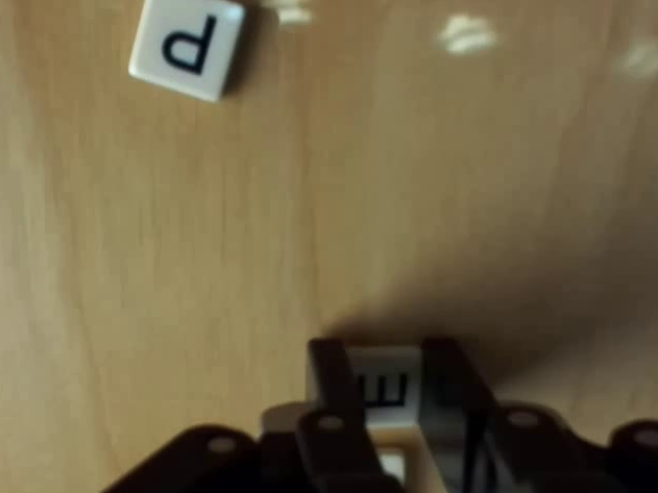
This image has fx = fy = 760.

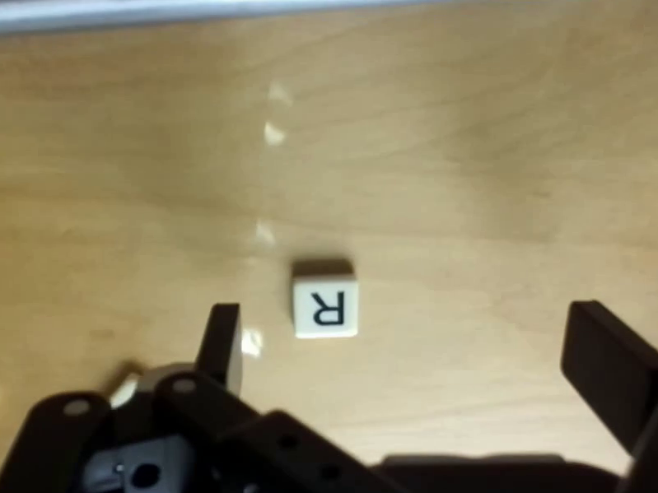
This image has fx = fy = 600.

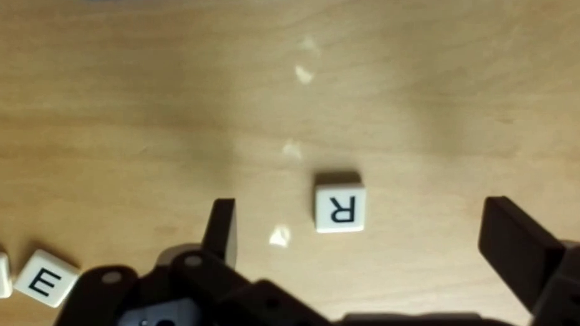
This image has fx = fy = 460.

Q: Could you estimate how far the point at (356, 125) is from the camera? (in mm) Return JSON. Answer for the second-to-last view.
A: {"result_mm": 156}
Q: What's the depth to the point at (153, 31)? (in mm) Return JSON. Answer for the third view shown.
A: {"result_mm": 142}
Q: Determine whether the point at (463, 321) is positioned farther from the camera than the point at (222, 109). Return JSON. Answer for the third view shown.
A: {"result": false}
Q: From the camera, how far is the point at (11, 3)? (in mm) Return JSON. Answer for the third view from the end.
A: {"result_mm": 148}
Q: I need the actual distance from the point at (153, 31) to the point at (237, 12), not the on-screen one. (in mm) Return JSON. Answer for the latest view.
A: {"result_mm": 27}
